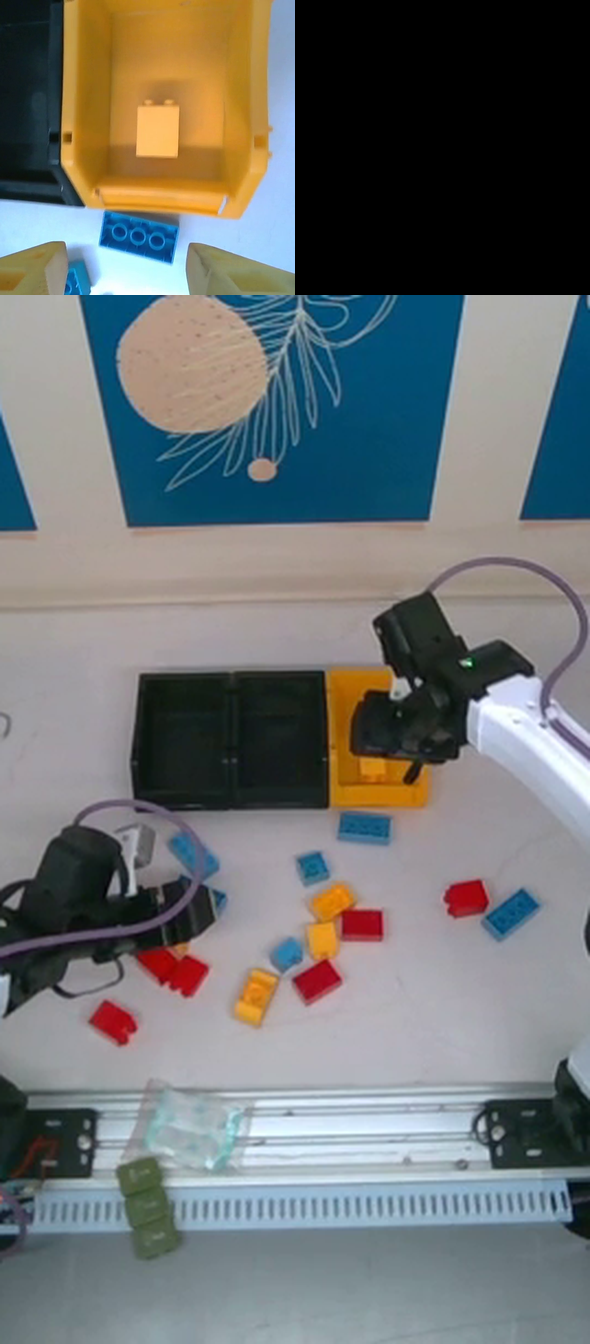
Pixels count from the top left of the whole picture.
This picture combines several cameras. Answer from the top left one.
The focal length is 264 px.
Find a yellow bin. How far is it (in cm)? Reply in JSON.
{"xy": [85, 100], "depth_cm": 17.9}
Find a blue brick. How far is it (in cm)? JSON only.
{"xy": [139, 236], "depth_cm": 22.2}
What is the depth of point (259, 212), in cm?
21.9
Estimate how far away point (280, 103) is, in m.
0.212
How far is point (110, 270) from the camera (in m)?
0.250
